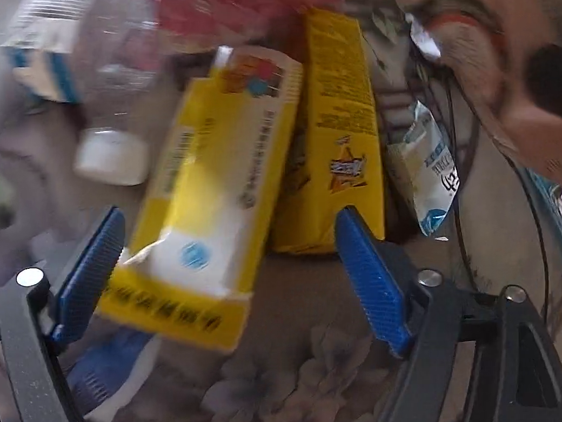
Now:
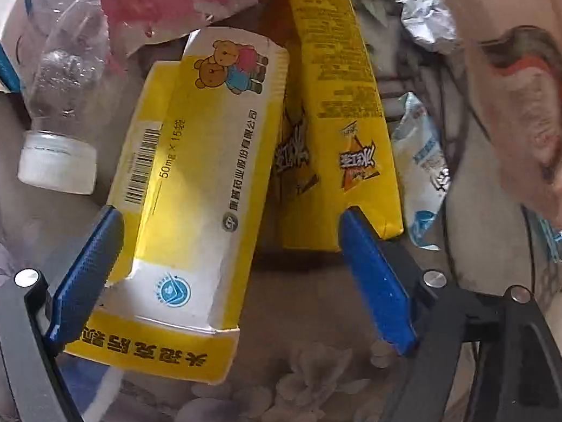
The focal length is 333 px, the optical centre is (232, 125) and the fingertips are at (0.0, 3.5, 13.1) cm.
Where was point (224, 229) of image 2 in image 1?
[241, 206]
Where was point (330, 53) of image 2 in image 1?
[334, 75]
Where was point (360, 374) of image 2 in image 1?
[379, 363]
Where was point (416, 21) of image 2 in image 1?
[421, 37]
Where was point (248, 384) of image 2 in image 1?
[273, 366]
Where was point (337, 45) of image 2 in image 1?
[340, 69]
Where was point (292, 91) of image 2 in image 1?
[302, 99]
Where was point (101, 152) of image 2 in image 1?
[149, 149]
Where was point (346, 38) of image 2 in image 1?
[348, 64]
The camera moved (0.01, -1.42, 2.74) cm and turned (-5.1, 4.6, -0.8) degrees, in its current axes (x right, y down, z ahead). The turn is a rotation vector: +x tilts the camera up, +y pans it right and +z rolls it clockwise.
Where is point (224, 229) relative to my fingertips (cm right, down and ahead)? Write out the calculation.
In image 1: (241, 206)
Lens distortion: small
Without the rotation = (241, 206) rotated by (5.1, -4.6, 0.8) degrees = (213, 175)
Parallax in y = 175 - 229 = -54 px
Pixels from centre = 175 - 125 = 50 px
Depth = (focal length * move down - pixels from centre * move ahead) / parallax = (333 * (-1.42) - 50 * 2.74) / (-54) = (-472.86 - 137) / (-54) = -609.86 / (-54) = 11.3 cm
Right of the camera ≈ -0.3 cm
Down from the camera ≈ 3.7 cm
From the fingertips = (right, down, depth) - fingertips = (-0.3, 3.7, 11.3) - (0.0, 3.5, 13.1) = (-0.3, 0.2, -1.8) cm
Between the fingers? yes
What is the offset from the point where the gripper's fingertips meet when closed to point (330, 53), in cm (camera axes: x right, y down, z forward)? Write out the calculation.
In image 1: (334, 75)
Lens distortion: too large to triangulate
Depth by eye ≈ 14.1 cm
Right of the camera ≈ 4.4 cm
Down from the camera ≈ -3.2 cm
From the fingertips = (right, down, depth) - fingertips = (4.4, -3.2, 14.1) - (0.0, 3.5, 13.1) = (4.4, -6.7, 1.0) cm
Between the fingers? no
